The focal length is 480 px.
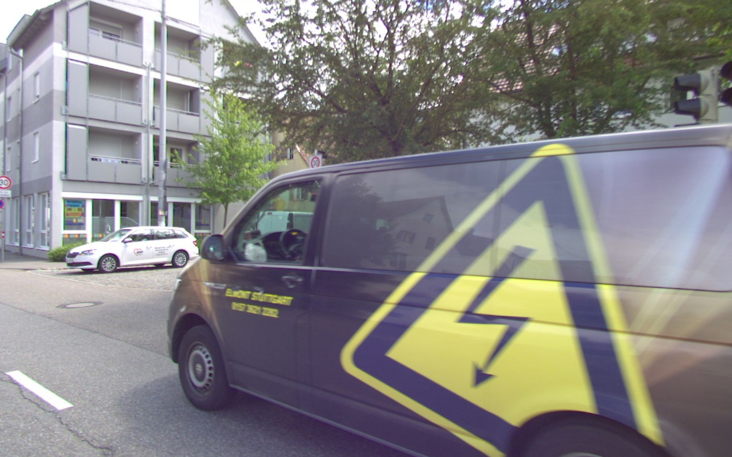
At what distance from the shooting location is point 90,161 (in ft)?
75.7

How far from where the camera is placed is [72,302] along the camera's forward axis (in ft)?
31.0

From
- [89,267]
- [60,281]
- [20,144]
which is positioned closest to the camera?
[60,281]

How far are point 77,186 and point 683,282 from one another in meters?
24.5

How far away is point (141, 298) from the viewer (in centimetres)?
1009

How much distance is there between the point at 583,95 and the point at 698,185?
537 centimetres

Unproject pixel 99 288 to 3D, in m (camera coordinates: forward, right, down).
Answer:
(11.69, -6.65, 1.45)

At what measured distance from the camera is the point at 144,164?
2371cm

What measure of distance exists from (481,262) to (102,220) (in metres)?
27.8

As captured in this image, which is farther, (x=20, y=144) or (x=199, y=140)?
(x=20, y=144)

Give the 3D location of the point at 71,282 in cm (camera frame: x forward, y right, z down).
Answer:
(1276, -802, 144)

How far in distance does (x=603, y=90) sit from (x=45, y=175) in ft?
77.4

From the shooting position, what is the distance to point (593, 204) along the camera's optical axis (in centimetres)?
210

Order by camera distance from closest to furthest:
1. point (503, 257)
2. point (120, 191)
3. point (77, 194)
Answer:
point (503, 257) < point (77, 194) < point (120, 191)

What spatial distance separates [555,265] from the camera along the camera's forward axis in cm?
212

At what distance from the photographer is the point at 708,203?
185 cm

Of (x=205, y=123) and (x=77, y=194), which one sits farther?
(x=205, y=123)

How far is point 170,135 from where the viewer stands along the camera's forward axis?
81.1 feet

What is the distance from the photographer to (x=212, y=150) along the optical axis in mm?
23362

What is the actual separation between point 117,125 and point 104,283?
13.0m

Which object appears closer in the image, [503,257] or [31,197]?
[503,257]

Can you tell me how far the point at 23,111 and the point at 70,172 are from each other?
6.87 meters

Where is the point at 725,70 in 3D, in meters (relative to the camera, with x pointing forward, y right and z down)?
(5.55, 4.00, -1.73)
